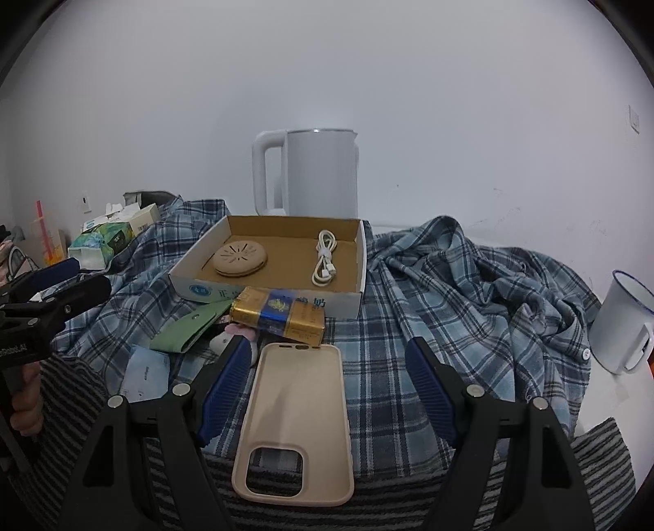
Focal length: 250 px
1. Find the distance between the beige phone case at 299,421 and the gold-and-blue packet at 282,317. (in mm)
approx. 92 mm
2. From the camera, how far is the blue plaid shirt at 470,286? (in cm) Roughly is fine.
approx. 29 cm
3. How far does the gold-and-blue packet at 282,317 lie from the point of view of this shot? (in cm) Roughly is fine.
approx. 22 cm
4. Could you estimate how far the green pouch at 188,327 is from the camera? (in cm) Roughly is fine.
approx. 22 cm
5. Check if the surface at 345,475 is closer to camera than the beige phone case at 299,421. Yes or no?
yes
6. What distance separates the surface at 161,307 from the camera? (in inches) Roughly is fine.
approx. 11 in
